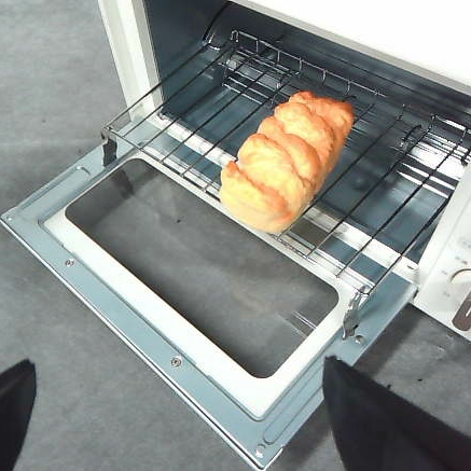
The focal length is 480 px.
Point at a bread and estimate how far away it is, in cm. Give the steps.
Pixel: (286, 161)
Opposite edges: (239, 219), (334, 100)
Size in the image = √((334 − 239)² + (219 − 100)²) = 152 px
Physical size ≈ 10.3 cm
Distance from the camera = focal length × physical size ÷ size in the image = 480 × 10.3 ÷ 152 = 32.5 cm
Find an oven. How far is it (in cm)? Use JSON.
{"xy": [236, 309], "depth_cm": 38.6}
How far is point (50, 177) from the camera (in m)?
0.494
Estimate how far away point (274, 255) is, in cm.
41.0
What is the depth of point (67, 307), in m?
0.407
